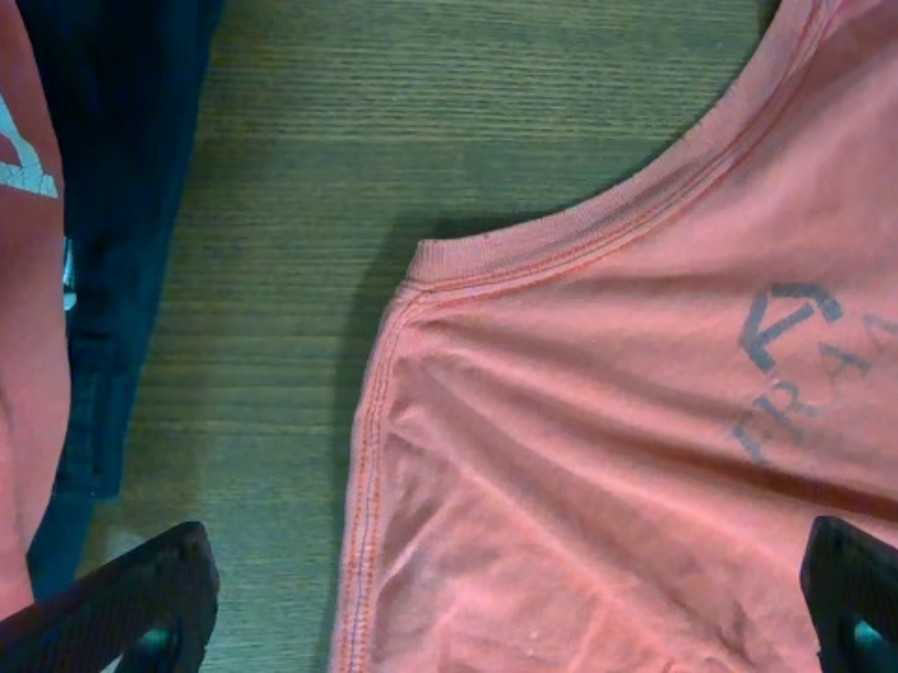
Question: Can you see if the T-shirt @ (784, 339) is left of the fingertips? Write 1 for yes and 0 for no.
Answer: 0

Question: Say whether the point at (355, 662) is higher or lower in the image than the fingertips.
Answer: Lower.

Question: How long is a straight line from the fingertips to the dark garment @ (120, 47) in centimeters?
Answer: Around 17.6 centimeters.

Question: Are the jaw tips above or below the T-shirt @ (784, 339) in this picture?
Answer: Below.

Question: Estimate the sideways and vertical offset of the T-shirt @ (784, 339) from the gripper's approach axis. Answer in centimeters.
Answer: Right by 10.5 centimeters and down by 3.1 centimeters.

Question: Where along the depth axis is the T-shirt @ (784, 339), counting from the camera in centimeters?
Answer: Around 23.3 centimeters.

